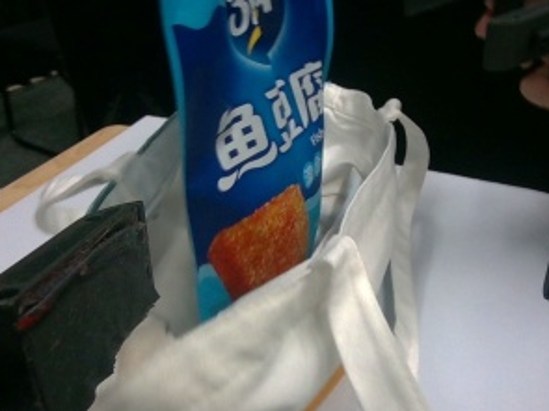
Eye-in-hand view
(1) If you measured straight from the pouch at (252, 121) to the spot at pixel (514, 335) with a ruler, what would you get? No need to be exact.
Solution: 237mm.
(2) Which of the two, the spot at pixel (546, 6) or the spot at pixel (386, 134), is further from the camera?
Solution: The spot at pixel (386, 134).
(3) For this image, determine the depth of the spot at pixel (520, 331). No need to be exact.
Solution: 276mm.
